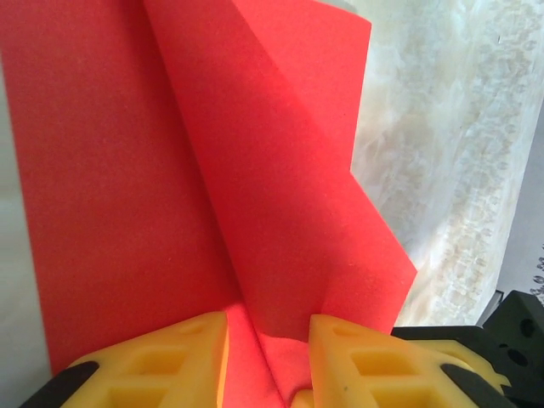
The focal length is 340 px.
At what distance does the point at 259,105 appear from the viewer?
77 millimetres

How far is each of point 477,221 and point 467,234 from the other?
0.099 feet

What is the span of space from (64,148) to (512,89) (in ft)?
1.149

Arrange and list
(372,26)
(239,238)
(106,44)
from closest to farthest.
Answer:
(106,44) → (239,238) → (372,26)

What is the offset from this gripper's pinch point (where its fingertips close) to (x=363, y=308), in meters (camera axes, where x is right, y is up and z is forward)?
(0.029, 0.002, 0.010)

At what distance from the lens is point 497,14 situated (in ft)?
0.688

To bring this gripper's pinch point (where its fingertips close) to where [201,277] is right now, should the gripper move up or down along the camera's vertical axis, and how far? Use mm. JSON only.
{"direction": "up", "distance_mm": 17}

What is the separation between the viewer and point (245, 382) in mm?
102

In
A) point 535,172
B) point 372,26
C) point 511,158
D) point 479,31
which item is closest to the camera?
point 372,26

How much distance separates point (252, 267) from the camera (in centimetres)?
8.9

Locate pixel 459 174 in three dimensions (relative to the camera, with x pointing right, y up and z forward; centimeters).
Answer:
(13.4, 2.2, 23.1)

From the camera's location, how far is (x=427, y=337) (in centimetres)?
12.0

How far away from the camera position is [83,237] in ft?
0.202

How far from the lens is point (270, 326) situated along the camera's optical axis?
0.094m

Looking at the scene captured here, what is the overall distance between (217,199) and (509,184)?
42.5cm

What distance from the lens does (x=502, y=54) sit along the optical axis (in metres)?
0.239

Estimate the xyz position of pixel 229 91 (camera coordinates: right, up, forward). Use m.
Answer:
(-0.008, 0.025, 0.072)

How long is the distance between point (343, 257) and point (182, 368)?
0.174ft

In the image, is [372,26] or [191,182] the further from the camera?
[372,26]

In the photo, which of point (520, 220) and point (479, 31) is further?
point (520, 220)

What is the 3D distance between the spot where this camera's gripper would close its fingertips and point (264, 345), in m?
0.009

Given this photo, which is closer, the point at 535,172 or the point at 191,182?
the point at 191,182

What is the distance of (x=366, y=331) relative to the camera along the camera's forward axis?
7.8 cm

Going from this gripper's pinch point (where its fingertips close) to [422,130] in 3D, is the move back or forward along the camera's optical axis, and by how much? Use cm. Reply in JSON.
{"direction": "forward", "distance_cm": 7.3}

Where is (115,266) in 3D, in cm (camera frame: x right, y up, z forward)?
(-3.0, -1.2, 6.7)

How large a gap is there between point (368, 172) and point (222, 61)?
8.5 cm

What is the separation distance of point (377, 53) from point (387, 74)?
12 millimetres
